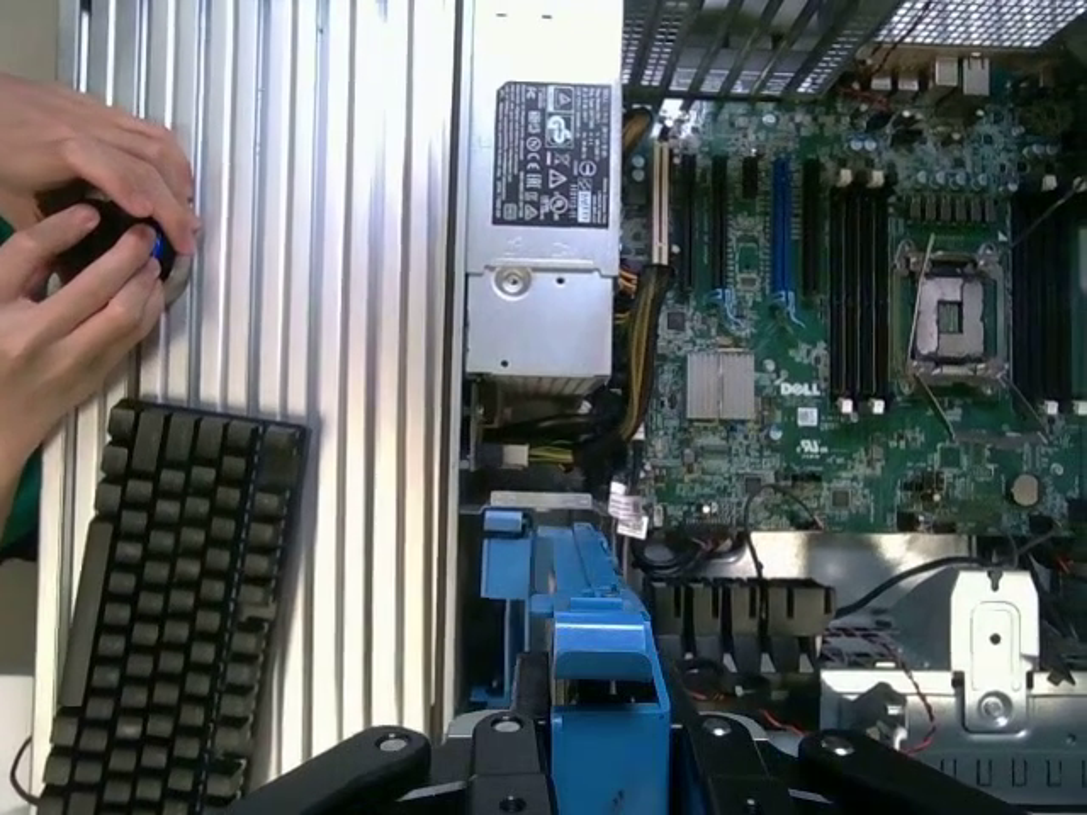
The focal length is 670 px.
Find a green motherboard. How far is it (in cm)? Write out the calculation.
Position in the image: (873, 335)
Edge pixels: (865, 101), (865, 532)
Size in the image = 532 - 101 = 431 px
True size ≈ 28.1 cm
Depth = focal length × true size / size in the image = 670 × 28.1 / 431 = 43.7 cm
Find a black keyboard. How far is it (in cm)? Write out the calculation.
Position in the image: (194, 522)
Edge pixels: (77, 602), (269, 637)
Size in the image = √((269 - 77)² + (637 - 602)²) = 195 px
True size ≈ 11.8 cm
Depth = focal length × true size / size in the image = 670 × 11.8 / 195 = 40.5 cm
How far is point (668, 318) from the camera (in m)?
0.43
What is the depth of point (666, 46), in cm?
38.3
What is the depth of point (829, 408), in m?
0.43
